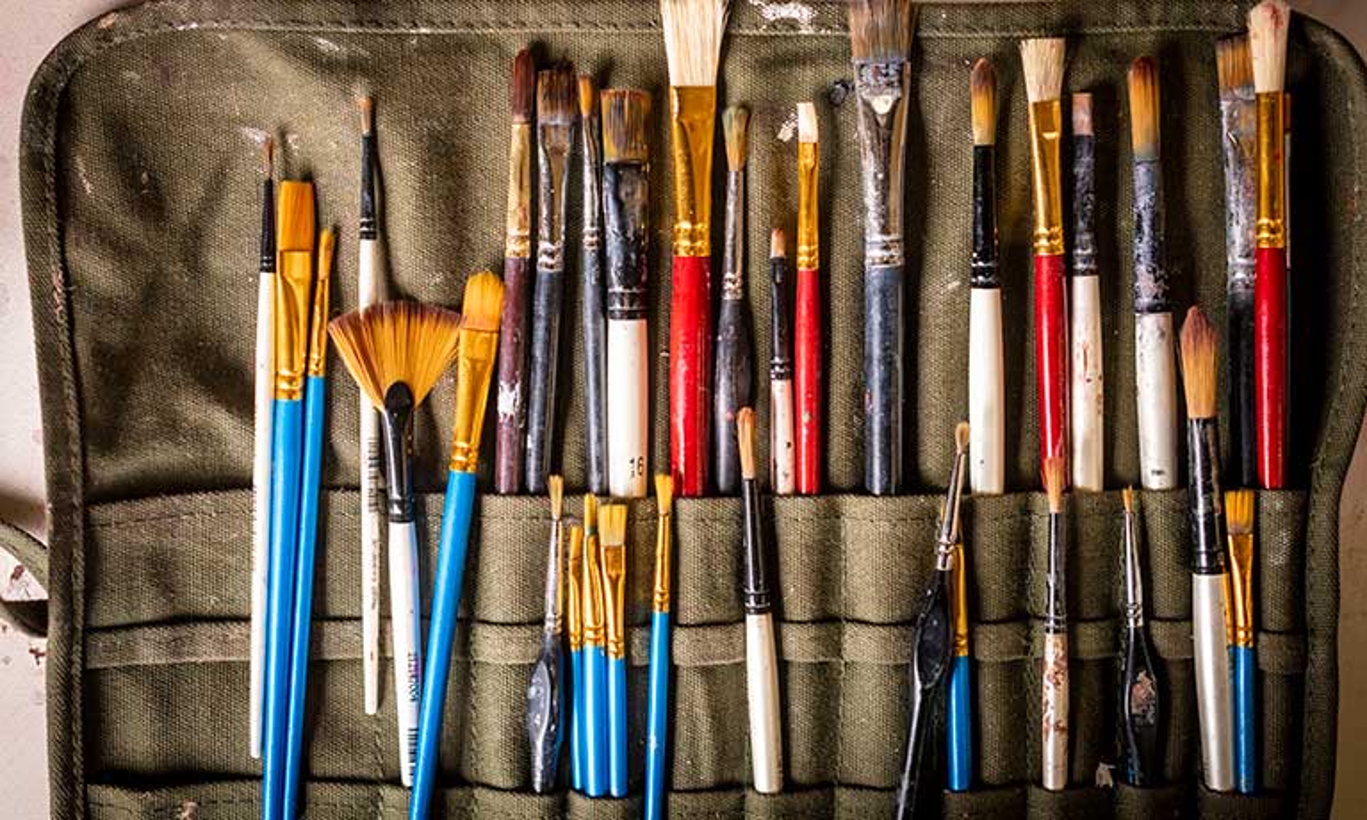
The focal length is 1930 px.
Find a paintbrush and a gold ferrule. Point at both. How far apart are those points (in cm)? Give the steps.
Paintbrush: pixel (264, 459), depth ≈ 54.7 cm
Gold ferrule: pixel (692, 166), depth ≈ 55.2 cm
Gap across the image ≈ 14.7 cm
Depth gap = 55.2 - 54.7 = 0.5 cm
Distance = √(gap across the image² + depth gap²) = √(14.7² + 0.5²) = 14.7 cm
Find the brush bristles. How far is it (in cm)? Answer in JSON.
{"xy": [396, 346], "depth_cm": 54.7}
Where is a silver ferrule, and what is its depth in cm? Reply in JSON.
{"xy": [883, 154], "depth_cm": 55.2}
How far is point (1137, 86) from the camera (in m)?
0.552
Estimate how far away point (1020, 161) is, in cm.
56.2
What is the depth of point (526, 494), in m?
0.553
